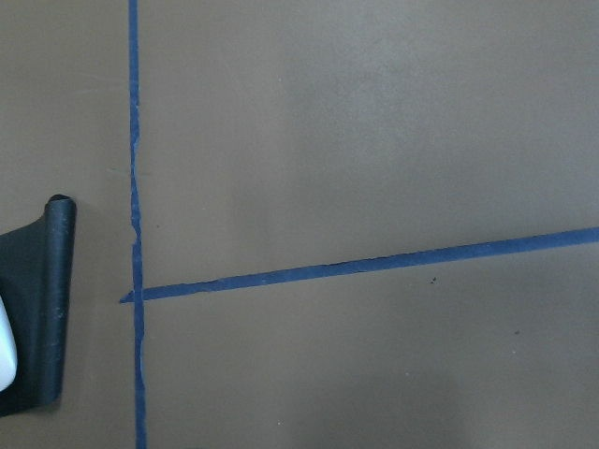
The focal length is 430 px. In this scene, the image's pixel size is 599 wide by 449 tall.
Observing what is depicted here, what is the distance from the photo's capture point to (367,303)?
0.330 meters

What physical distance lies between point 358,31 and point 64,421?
0.420 meters

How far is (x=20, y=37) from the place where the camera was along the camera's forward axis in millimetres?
462

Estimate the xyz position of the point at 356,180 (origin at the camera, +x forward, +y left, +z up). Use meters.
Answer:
(0.348, -0.045, 0.035)

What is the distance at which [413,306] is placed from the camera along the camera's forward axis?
0.322 m

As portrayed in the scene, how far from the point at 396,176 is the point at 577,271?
0.470 ft

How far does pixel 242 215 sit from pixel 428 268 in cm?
15.6

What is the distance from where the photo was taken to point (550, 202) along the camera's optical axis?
0.312 metres

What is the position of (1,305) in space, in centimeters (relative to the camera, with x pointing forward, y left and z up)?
(38.9, 27.0, -7.4)

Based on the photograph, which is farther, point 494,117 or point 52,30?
point 52,30

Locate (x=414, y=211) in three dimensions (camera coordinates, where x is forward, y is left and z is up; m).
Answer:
(0.333, -0.087, 0.009)

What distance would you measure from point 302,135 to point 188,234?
13.0 centimetres

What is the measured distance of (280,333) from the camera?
1.120ft

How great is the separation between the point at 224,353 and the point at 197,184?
5.72 inches

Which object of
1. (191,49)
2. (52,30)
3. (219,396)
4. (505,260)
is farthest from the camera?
(52,30)

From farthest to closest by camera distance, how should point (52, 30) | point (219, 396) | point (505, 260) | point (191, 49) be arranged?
point (52, 30) → point (191, 49) → point (219, 396) → point (505, 260)

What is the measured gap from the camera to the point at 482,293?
313 mm

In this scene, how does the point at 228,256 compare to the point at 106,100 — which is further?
the point at 106,100

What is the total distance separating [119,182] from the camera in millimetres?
400

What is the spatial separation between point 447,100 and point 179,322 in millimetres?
283

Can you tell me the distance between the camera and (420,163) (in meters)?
0.338

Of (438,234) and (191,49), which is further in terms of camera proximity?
(191,49)

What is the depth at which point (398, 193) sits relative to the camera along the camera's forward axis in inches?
13.33
